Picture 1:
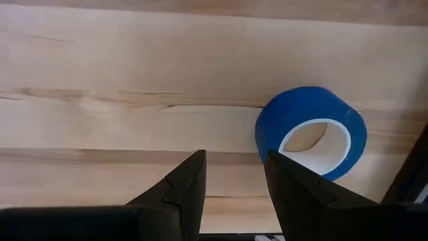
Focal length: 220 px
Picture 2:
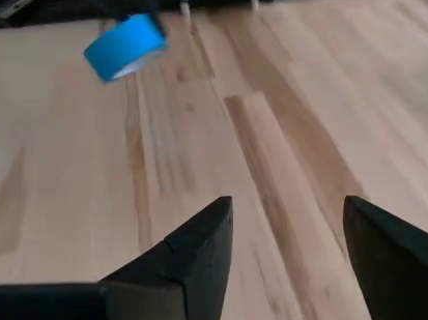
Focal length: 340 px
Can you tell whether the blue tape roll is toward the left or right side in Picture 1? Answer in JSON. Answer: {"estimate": "right"}
